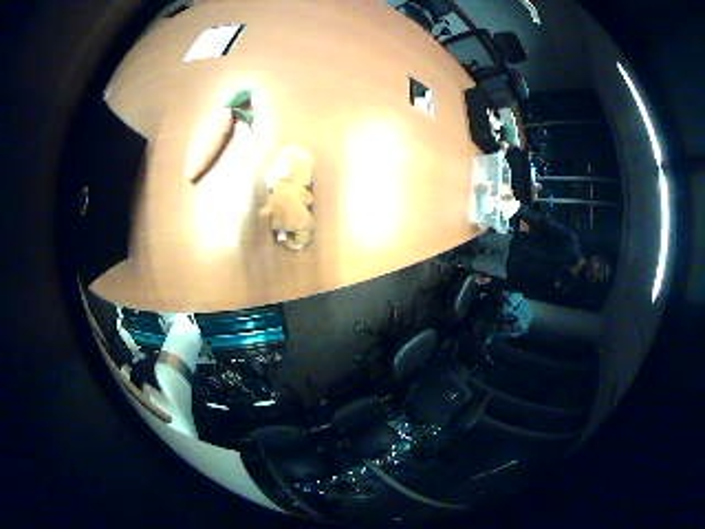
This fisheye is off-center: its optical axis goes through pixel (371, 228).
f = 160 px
the point at (443, 210) distance from lens (centimetres) ... 70.6
the point at (289, 91) distance from lens (centimetres) ... 30.6
the point at (459, 272) distance from lens (centimetres) ... 229.8
the point at (309, 115) distance from lens (centimetres) ... 34.7
the point at (426, 358) distance from lens (centimetres) ... 123.3
the point at (355, 148) distance from lens (centimetres) ... 43.1
the point at (476, 230) camera distance (centimetres) ... 97.8
range the point at (476, 230) to the point at (459, 272) (centimetres) ... 161.4
